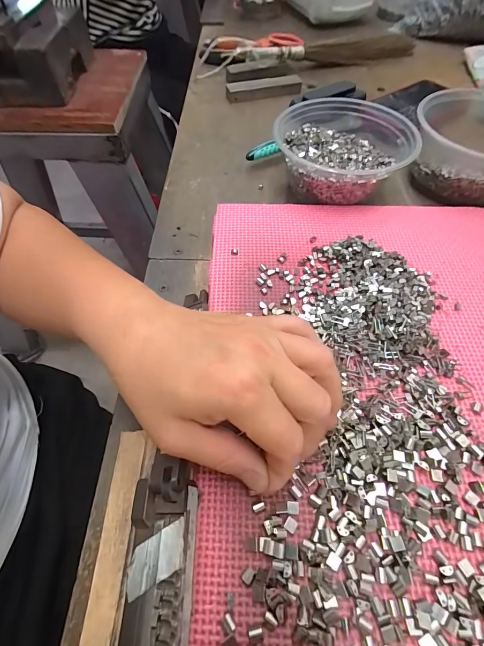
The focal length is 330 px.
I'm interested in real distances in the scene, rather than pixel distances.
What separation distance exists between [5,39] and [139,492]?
0.640m

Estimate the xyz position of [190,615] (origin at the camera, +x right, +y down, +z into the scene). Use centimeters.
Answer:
(-2.5, 14.3, 16.2)

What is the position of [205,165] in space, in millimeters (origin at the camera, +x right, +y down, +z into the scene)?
(-44, -190, 389)

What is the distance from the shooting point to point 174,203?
1.152ft

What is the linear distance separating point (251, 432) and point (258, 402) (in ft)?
0.053

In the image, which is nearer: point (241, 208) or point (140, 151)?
point (241, 208)

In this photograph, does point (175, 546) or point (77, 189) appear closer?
point (175, 546)

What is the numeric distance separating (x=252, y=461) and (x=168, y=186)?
1.010 feet

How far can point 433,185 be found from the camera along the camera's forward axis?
1.139ft

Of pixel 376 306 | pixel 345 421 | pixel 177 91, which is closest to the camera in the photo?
pixel 345 421

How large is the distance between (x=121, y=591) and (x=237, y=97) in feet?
1.828

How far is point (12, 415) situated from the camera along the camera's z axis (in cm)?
28.6

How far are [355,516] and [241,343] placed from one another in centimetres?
11.6

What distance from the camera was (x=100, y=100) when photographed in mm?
543

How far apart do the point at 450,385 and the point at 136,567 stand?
0.726ft

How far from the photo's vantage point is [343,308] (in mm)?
253

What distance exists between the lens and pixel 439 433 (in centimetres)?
20.9

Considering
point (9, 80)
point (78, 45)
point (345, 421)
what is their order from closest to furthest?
point (345, 421), point (9, 80), point (78, 45)

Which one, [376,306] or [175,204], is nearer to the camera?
[376,306]

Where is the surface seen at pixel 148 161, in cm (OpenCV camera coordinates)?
(-22.2, -38.5, 76.3)

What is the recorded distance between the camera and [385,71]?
0.538 metres

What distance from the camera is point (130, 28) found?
0.834 metres

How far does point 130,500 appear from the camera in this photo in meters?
0.199
